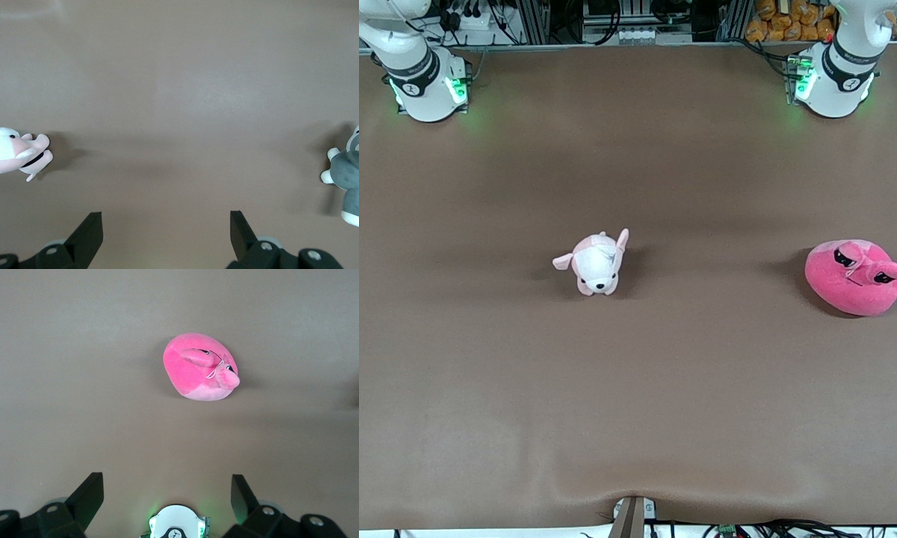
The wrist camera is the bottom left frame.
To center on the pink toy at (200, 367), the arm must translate right.
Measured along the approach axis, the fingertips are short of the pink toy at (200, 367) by 10.7 in.
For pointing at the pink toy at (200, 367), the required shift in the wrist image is up.
